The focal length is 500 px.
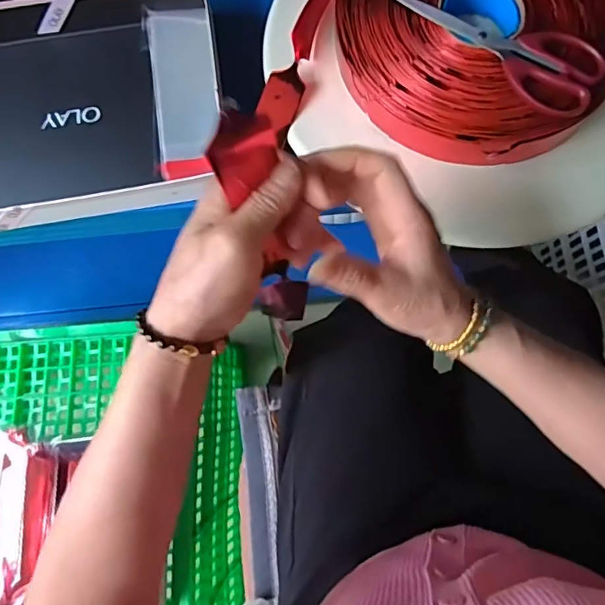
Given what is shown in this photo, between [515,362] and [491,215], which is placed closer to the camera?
[515,362]

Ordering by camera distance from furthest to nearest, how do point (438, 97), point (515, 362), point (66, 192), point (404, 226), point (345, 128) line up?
point (66, 192)
point (345, 128)
point (438, 97)
point (515, 362)
point (404, 226)

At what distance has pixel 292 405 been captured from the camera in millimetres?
575

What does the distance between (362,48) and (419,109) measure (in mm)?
79

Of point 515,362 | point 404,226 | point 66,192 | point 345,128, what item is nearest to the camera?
point 404,226

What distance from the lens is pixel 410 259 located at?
0.284 m

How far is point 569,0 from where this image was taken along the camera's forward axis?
1.383 ft

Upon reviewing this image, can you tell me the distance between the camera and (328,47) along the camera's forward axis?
0.463 m

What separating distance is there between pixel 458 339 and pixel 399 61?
26.5cm

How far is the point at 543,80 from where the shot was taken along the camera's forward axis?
0.399 metres

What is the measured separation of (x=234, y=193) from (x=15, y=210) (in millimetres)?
269

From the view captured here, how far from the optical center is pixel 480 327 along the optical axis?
302 mm

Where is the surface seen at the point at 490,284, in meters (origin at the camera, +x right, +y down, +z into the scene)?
(0.234, -0.025, 0.610)

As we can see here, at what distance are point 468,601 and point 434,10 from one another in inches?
17.65

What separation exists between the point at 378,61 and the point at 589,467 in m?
0.356

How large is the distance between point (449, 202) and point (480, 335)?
0.192 m

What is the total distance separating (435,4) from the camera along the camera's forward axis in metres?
0.425

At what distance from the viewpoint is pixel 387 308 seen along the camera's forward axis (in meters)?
0.288

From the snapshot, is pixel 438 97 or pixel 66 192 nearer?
pixel 438 97

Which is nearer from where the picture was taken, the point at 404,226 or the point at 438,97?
the point at 404,226

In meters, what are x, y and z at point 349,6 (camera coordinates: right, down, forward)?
(0.045, -0.278, 0.433)

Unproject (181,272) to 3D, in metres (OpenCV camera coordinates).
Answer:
(-0.062, -0.018, 0.266)

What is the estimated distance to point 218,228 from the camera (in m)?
0.257
